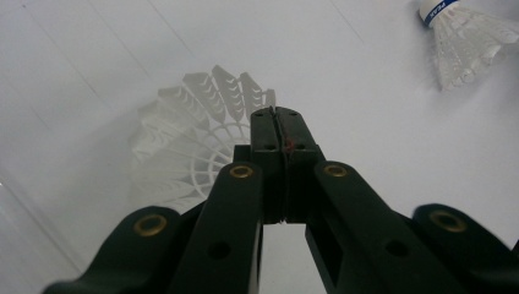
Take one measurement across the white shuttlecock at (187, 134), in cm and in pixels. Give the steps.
True span ≈ 9.9 cm
Edges: (134, 203), (233, 76)
Apparent span = √((233 − 134)² + (203 − 76)²) = 161 px
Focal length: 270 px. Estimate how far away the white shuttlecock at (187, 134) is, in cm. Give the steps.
Distance = focal length × true span ÷ apparent span = 270 × 9.9 ÷ 161 = 16.6 cm
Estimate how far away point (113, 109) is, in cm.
15.4
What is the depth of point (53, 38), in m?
0.15
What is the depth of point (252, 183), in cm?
7.3
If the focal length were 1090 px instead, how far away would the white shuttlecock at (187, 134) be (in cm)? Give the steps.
Distance = focal length × true span ÷ apparent span = 1090 × 9.9 ÷ 161 = 67.0 cm
